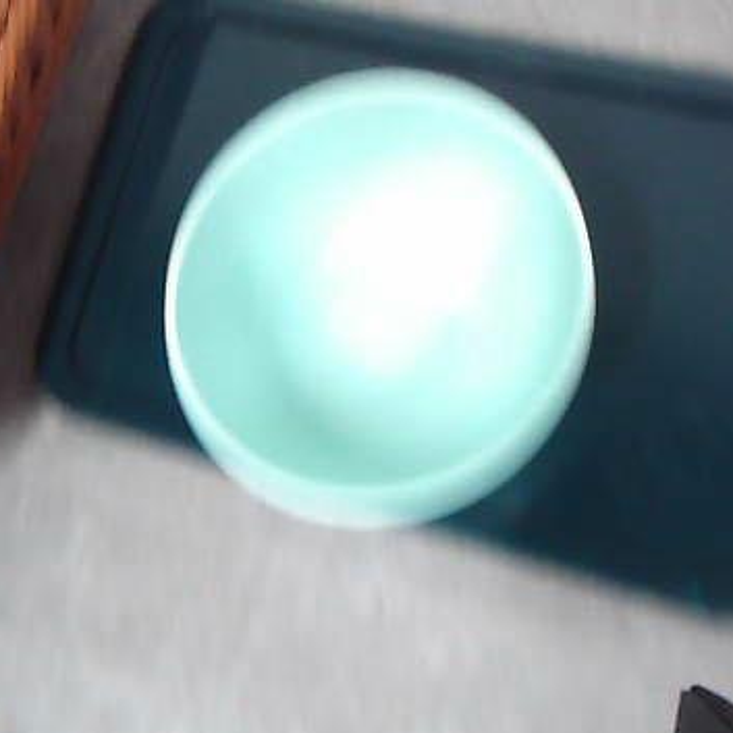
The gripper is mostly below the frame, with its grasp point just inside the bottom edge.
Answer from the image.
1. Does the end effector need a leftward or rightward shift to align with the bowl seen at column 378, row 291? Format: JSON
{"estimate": "right"}
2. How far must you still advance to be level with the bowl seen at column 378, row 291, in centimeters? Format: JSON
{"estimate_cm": 21.3}
